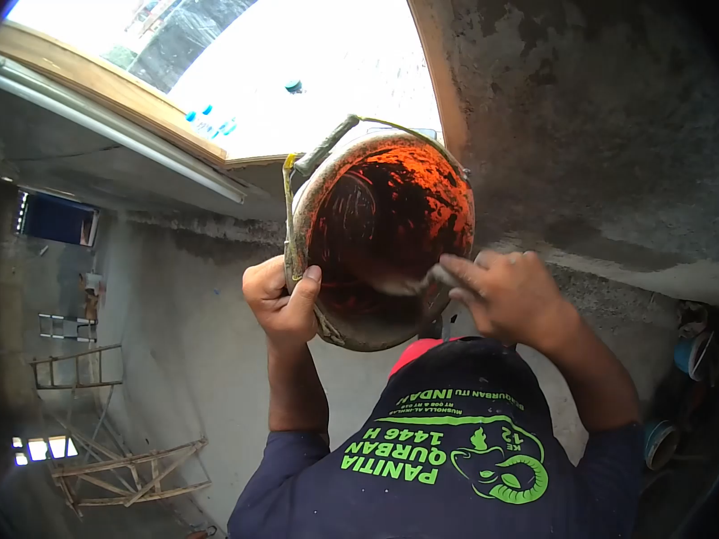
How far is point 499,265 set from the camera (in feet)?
0.842

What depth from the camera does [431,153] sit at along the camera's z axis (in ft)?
1.026

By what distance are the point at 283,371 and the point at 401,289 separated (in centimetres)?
19.1

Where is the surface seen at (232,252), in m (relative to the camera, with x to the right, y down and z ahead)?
(-0.985, -0.135, 2.003)

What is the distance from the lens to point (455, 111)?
0.360 metres

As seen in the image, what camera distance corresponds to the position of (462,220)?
396mm

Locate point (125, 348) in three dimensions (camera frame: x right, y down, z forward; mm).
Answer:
(-2702, 915, 2250)

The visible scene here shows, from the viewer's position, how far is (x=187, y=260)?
2.119 m

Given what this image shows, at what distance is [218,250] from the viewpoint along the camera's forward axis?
81.48 inches

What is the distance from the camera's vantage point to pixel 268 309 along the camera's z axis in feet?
0.871

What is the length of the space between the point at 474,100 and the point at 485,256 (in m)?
0.227

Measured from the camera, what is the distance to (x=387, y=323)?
0.426 m

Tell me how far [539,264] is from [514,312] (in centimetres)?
6.2

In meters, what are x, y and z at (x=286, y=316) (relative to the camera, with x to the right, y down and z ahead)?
(-0.070, 0.046, 0.259)

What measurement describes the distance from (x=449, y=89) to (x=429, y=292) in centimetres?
31.7

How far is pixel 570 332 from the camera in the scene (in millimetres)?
227
